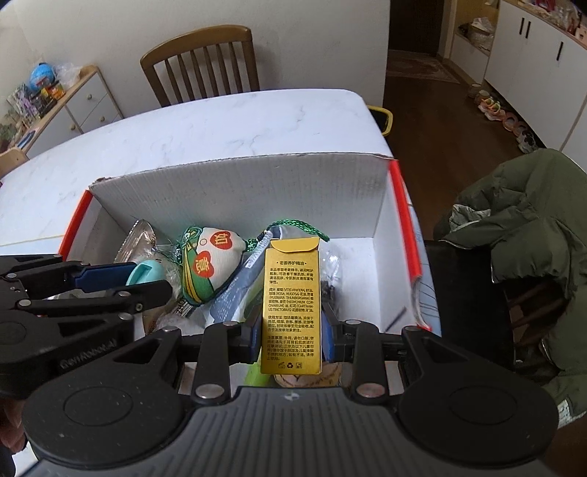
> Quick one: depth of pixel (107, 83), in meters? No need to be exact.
0.93
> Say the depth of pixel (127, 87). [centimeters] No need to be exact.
97
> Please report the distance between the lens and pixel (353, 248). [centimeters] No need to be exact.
27
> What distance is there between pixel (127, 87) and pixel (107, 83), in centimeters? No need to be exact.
12
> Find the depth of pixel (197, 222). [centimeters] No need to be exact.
26
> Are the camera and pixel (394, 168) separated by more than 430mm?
no
